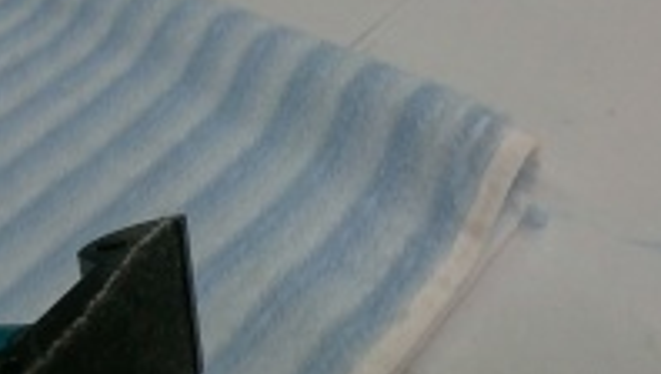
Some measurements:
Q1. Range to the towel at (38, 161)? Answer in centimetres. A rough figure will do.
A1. In camera coordinates, the towel at (38, 161) has a depth of 22cm.

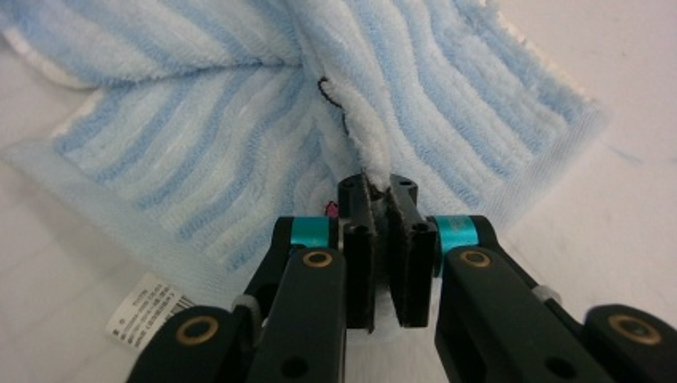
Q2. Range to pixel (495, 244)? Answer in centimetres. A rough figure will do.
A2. In camera coordinates, pixel (495, 244) has a depth of 8cm.

